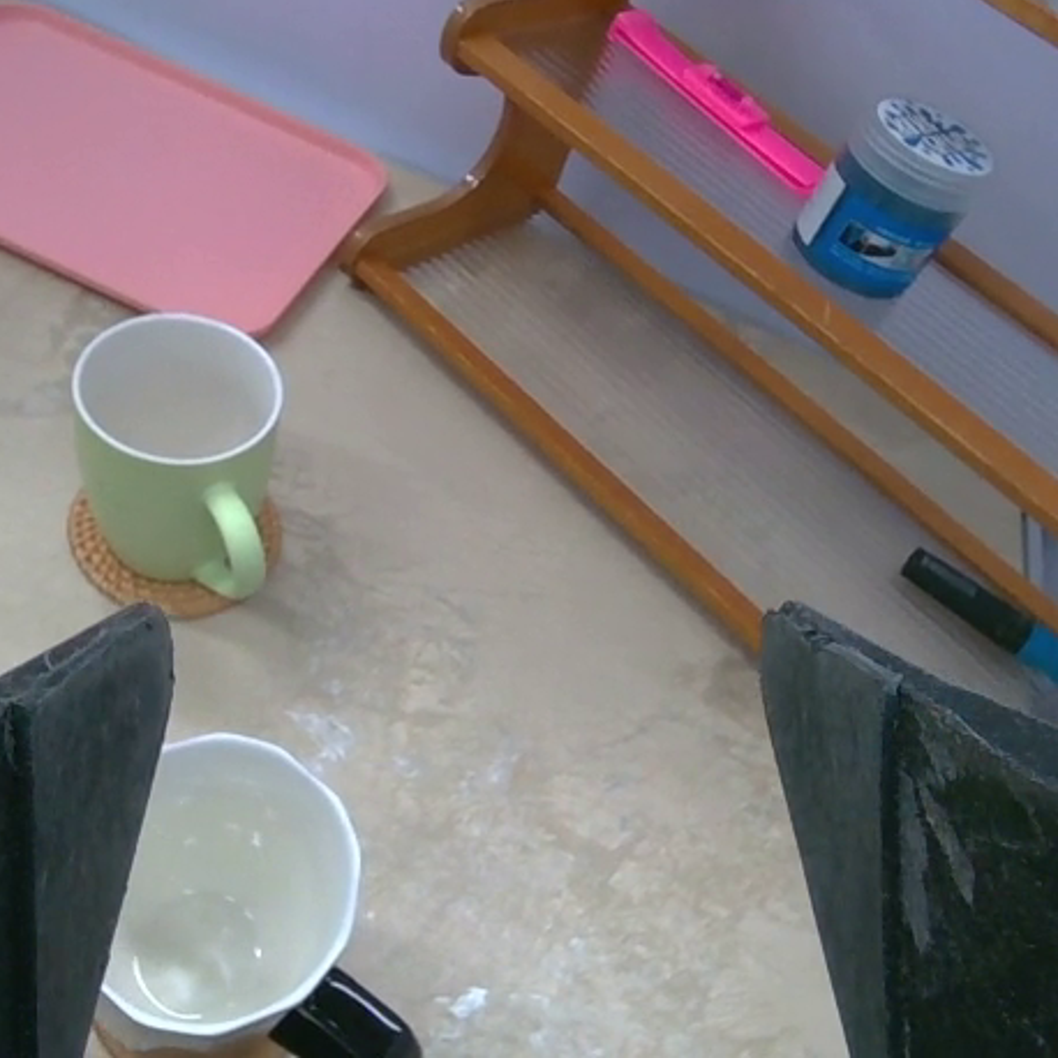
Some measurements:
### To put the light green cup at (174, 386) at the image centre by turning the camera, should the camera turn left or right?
Left.

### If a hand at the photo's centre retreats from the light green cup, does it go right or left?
Right.

